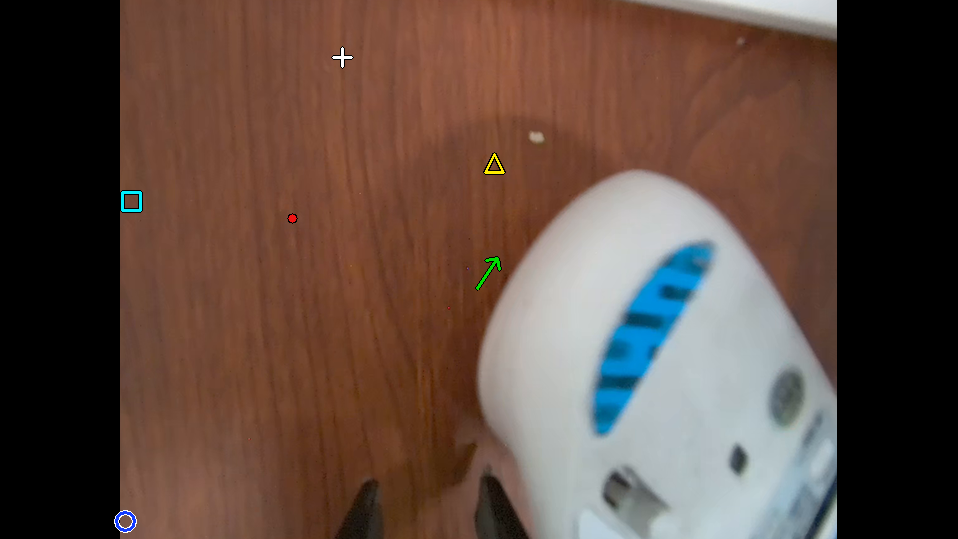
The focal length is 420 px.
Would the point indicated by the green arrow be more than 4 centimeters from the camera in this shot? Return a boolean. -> True
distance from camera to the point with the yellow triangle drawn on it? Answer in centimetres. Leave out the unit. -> 9.9
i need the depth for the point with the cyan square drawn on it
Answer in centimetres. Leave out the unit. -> 8.3
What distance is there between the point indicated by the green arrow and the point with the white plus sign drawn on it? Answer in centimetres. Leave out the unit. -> 5.6
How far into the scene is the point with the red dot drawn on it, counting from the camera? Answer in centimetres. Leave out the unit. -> 9.1
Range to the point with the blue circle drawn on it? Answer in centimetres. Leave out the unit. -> 9.2
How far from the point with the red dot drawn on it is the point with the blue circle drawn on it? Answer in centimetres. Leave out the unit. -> 7.9
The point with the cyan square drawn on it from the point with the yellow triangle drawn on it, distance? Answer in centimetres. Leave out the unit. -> 8.1
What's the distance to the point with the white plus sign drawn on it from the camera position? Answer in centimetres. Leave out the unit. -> 8.8
